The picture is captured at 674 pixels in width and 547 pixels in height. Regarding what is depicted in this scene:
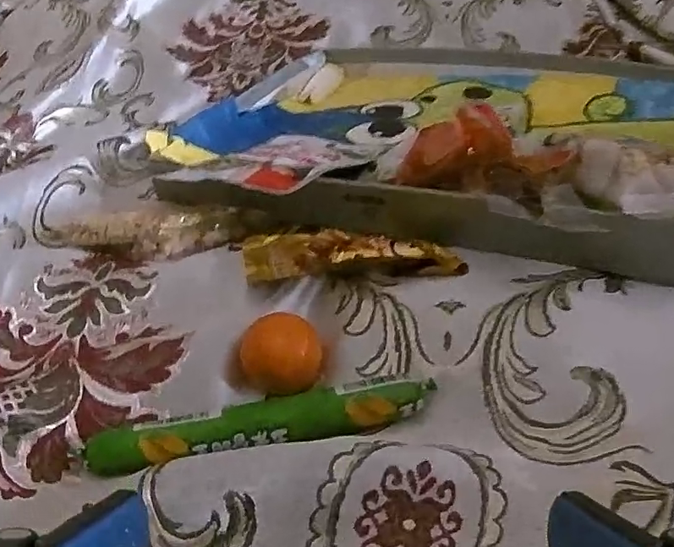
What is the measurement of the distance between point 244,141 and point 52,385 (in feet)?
0.890

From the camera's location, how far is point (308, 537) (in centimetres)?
19.3

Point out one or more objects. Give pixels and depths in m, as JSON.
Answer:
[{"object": "whole green stick pack", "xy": [257, 426], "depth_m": 0.232}, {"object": "orange ball", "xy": [282, 354], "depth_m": 0.254}, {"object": "grain bar", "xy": [147, 227], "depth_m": 0.338}, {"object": "grey tray", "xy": [511, 232], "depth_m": 0.303}, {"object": "gold wrapper", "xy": [350, 257], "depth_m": 0.304}, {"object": "bedspread", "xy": [595, 367], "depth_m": 0.238}]

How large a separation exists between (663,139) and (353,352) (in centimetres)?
29.6

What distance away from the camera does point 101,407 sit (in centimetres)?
25.5

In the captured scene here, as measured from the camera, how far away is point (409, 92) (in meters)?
0.528

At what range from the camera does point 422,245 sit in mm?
313

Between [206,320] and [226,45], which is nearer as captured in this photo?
[206,320]

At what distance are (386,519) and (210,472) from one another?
0.214ft

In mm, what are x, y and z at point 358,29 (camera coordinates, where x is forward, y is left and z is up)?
(616, -21, 254)

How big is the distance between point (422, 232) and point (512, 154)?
2.46 inches

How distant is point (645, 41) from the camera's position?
51.9 centimetres

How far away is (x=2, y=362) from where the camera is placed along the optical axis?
28.7 cm

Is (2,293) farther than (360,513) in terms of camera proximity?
Yes

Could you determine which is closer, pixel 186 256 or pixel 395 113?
pixel 186 256

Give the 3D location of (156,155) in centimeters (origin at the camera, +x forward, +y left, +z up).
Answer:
(39.9, 11.9, 8.0)

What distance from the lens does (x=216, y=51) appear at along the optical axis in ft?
1.987

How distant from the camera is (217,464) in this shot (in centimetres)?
21.6
